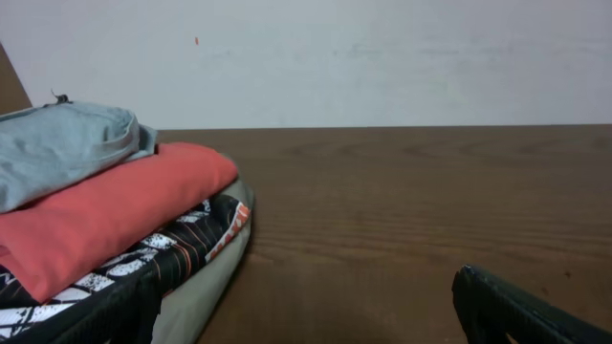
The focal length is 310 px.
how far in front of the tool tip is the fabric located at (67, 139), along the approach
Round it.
Approx. 7 inches.

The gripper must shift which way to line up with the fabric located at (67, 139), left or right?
The fabric located at (67, 139)? left.

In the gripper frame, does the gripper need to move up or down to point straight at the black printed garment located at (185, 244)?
Move down.

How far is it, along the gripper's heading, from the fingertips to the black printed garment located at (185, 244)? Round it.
6 inches or so.

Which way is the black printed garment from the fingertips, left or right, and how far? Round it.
Close to 4 inches to the left.

